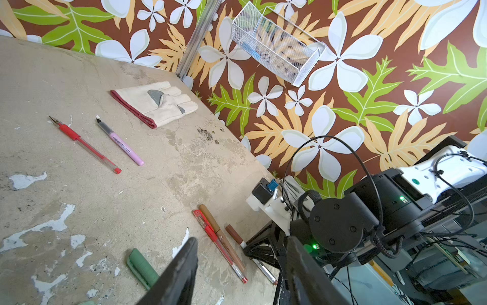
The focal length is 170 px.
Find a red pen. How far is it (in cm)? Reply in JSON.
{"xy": [65, 128], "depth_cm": 27.7}
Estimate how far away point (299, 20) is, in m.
0.58
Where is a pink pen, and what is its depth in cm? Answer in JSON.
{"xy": [107, 129], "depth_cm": 32.6}
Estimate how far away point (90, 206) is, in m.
0.24
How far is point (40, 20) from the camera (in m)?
0.38
